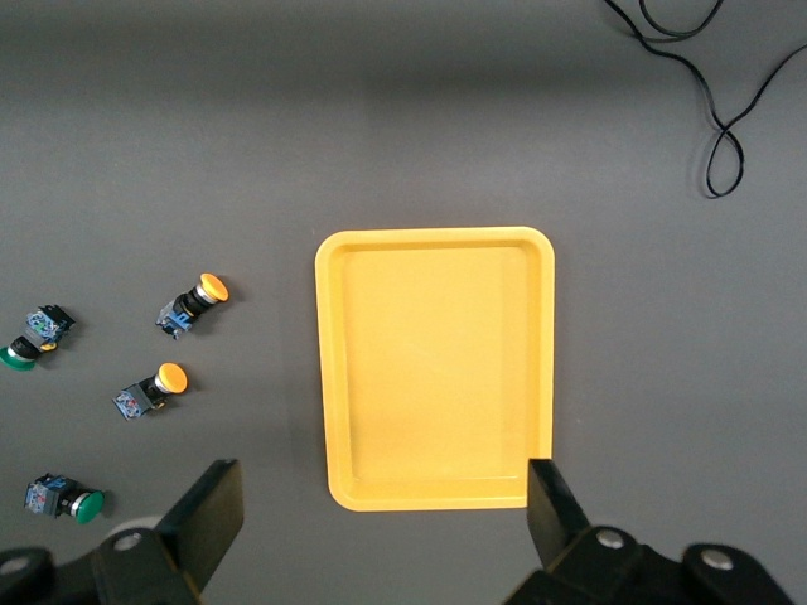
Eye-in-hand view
Edge to edge, the yellow tray spans 26 centimeters.
The camera is separated from the yellow button at pixel [214, 286] by 56 centimeters.
